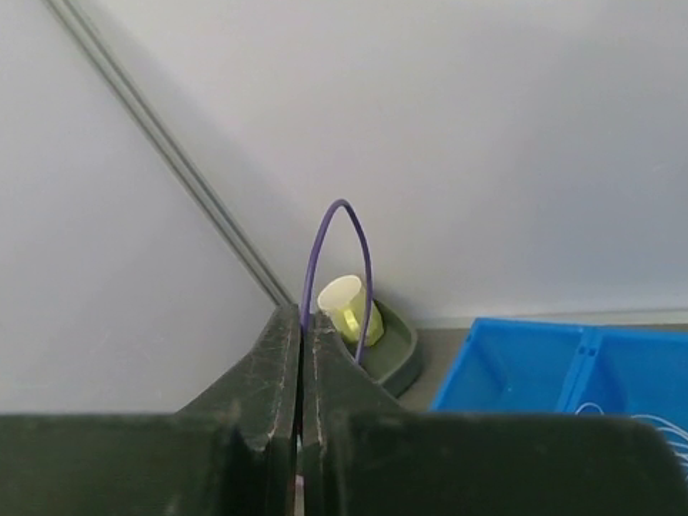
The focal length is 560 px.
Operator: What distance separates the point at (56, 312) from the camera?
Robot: 76.5 centimetres
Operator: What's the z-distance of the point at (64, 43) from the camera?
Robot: 80.9 centimetres
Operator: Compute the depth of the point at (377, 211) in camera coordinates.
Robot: 86.0 centimetres
